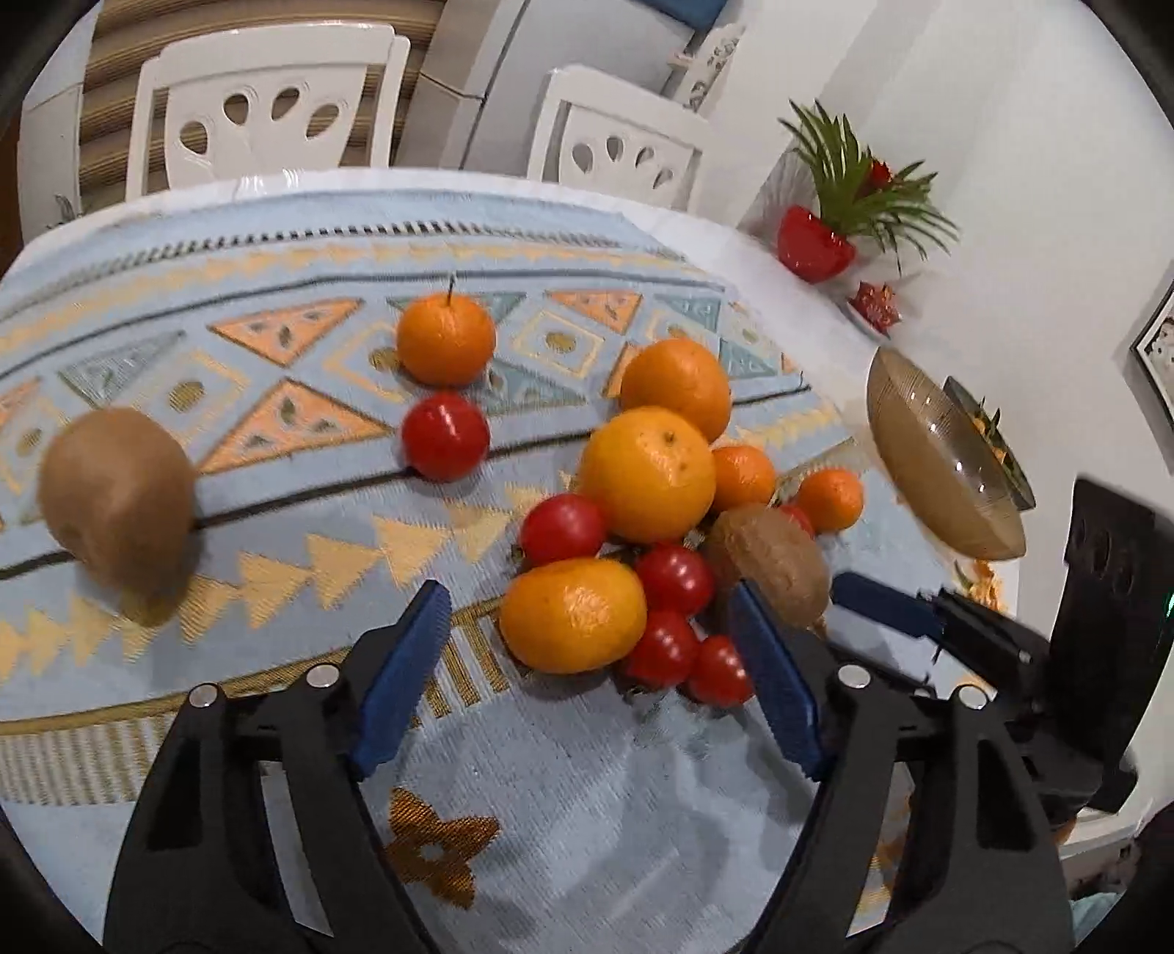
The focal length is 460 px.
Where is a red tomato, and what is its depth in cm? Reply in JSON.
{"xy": [442, 432], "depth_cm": 15.4}
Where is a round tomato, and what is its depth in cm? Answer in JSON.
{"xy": [674, 574], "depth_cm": 16.3}
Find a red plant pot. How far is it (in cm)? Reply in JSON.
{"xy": [813, 249], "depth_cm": 65.8}
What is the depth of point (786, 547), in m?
0.166
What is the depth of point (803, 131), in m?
0.572
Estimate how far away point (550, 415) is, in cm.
21.7
